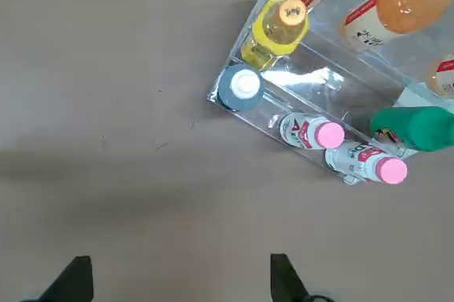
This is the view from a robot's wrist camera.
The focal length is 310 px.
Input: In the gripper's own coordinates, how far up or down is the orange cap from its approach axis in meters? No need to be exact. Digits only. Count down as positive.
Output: -0.18
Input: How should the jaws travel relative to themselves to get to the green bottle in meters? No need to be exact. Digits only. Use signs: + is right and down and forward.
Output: 0.31, -0.05, 0.27
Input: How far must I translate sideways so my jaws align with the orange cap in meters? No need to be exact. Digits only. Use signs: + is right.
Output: 0.10
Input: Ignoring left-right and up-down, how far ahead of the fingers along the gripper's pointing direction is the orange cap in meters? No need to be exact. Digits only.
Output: 0.19
